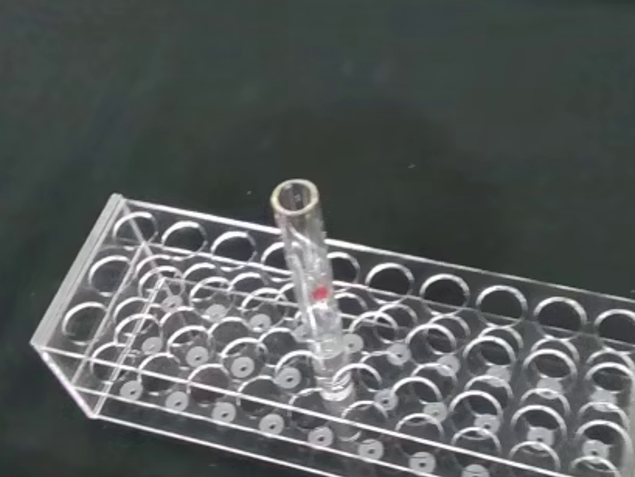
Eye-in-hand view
Can you see a tube? (yes/no)
Yes.
Judge whether pixel (370, 255) lies more than 30 inches away from the camera. (yes/no)
No.
Point to a rack, then give the depth in inches.
(371, 375), 17.4 inches
